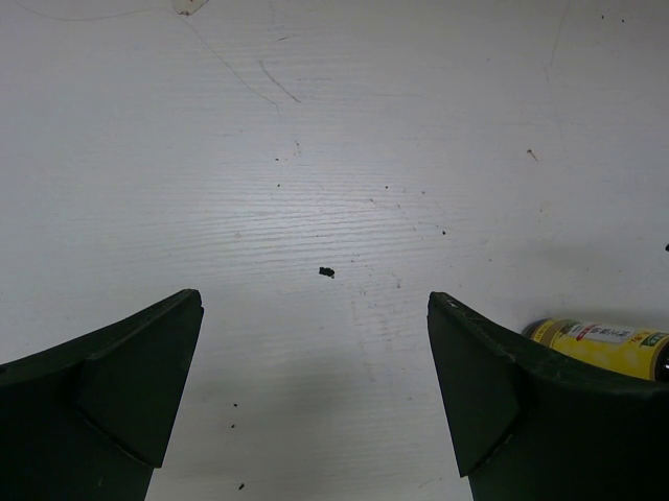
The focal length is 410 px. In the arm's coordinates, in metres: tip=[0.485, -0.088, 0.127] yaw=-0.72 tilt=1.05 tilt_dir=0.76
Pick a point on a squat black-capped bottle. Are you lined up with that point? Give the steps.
Squat black-capped bottle: pixel (635, 352)
Where the gripper would land if lowered straight down: (291, 308)
Offset right in the image ≈ 0.157 m
Offset up in the image ≈ -0.023 m
Image right, in the arm's axes = (cos(yaw), sin(yaw)) = (cos(-0.72), sin(-0.72)) = (0.752, -0.659)
Image up, in the arm's axes = (-sin(yaw), cos(yaw)) = (0.659, 0.752)
Move = offset right × image right + offset up × image up = 0.157 × (0.752, -0.659) + (-0.023) × (0.659, 0.752) = (0.103, -0.121) m
New position = tip + move = (0.485, -0.088) + (0.103, -0.121) = (0.588, -0.209) m
Length of the move = √(0.103² + (-0.121)²) = 0.159 m
Lined up (within 0.02 m)? 0.159 ≥ 0.02, so no
